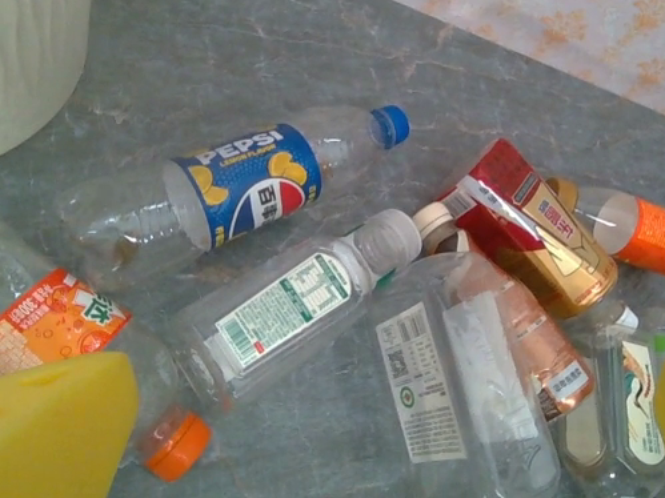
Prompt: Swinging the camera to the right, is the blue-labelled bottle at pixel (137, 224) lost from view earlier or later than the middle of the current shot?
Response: earlier

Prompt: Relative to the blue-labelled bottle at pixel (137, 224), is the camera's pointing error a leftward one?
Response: no

